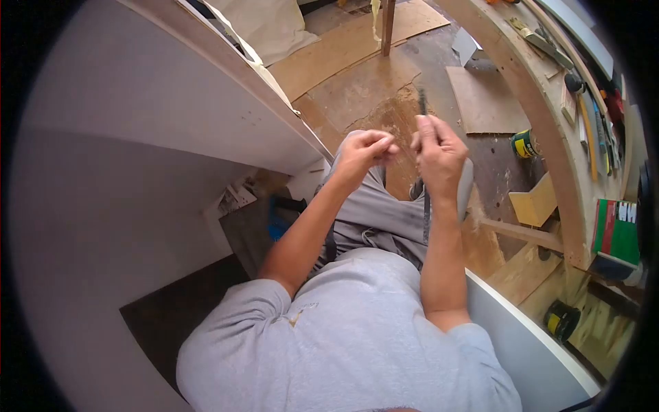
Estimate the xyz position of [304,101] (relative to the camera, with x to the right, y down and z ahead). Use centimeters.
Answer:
(-15.6, -64.7, 110.4)

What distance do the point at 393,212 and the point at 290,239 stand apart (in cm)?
28.9

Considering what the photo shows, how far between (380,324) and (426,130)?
0.293m

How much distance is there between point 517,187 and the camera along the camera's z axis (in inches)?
36.23

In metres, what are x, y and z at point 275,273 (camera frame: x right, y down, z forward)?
(-0.111, 0.122, 0.406)

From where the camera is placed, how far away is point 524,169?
2.826 feet

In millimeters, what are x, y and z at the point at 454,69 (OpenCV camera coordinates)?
(768, -893, 916)

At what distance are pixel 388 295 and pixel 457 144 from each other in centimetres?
26.4

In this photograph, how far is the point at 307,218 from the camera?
41.3cm

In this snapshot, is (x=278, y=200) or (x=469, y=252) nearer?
(x=278, y=200)

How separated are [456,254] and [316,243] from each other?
0.273m

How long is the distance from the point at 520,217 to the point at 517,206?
7.9 centimetres

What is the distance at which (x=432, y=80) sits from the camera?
0.960m

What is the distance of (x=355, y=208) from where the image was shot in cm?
57.0

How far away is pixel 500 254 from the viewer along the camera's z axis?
1.010 metres

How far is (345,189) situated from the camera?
1.303 feet

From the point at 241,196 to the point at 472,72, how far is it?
1.514 meters

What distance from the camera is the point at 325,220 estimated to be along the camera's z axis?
0.414 metres

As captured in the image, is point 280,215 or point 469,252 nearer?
point 280,215

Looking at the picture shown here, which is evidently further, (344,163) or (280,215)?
(280,215)

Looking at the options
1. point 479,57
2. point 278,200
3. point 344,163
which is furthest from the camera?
point 479,57

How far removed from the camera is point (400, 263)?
459 mm

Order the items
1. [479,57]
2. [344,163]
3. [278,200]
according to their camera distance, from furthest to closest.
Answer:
[479,57]
[278,200]
[344,163]
